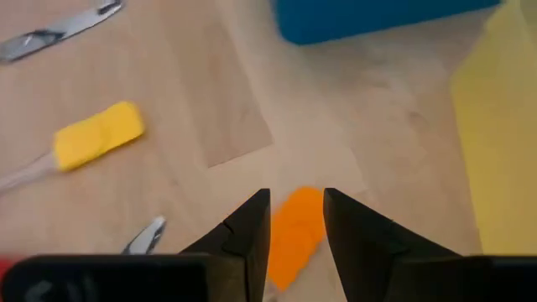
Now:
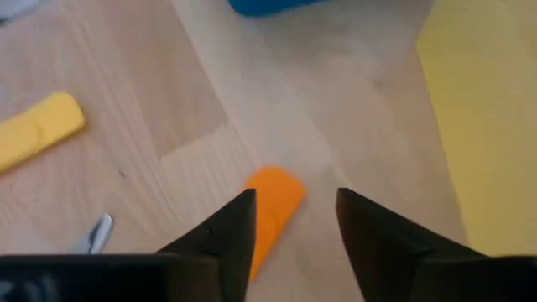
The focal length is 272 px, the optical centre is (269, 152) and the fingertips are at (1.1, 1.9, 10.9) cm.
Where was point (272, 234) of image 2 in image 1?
[309, 249]
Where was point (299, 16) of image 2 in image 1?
[341, 46]
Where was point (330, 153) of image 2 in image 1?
[363, 177]
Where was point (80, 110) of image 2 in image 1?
[140, 119]
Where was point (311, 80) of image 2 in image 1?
[350, 107]
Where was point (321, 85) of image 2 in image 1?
[359, 114]
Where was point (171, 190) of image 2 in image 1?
[217, 199]
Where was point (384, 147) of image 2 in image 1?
[413, 177]
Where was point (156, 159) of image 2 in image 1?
[205, 170]
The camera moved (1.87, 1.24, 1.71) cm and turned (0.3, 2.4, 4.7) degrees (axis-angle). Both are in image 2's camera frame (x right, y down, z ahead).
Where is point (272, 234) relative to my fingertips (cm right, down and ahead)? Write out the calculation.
Same point in image 1: (309, 249)
Lens distortion: small
With the camera's turn undone = (309, 249) rotated by (-0.3, -2.4, -4.7) degrees = (305, 247)
Shift in x = 305 - 272 = 33 px
Pixels from centre = 305 - 269 = 36 px
Depth = (focal length * move right - pixels from centre * move ahead) / shift = (272 * 1.87 - 36 * 1.71) / 33 = (508.64 - 61.56) / 33 = 447.08 / 33 = 13.5 cm
Right of the camera = (x - centre x) * depth / focal length = (272 - 269) * 13.5 / 272 = 0.1 cm
Down from the camera = (y - centre y) * depth / focal length = (234 - 152) * 13.5 / 272 = 4.1 cm
From the fingertips = (right, down, depth) - fingertips = (0.1, 4.1, 13.5) - (1.1, 1.9, 10.9) = (-1.0, 2.2, 2.6) cm
Between the fingers? no
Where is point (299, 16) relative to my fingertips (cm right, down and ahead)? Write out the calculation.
Same point in image 1: (341, 46)
Lens distortion: small
With the camera's turn undone = (341, 46) rotated by (-0.3, -2.4, -4.7) degrees = (320, 44)
Shift in y = 44 - 16 = 28 px
Pixels from centre = 44 - 152 = -108 px
Depth = (focal length * move down - pixels from centre * move ahead) / shift = (272 * 1.24 - (-108) * 1.71) / 28 = (337.28 - (-184.68)) / 28 = 521.96 / 28 = 18.6 cm
Right of the camera = (x - centre x) * depth / focal length = (299 - 269) * 18.6 / 272 = 2.1 cm
Down from the camera = (y - centre y) * depth / focal length = (16 - 152) * 18.6 / 272 = -9.3 cm
From the fingertips = (right, down, depth) - fingertips = (2.1, -9.3, 18.6) - (1.1, 1.9, 10.9) = (1.0, -11.2, 7.7) cm
Between the fingers? no
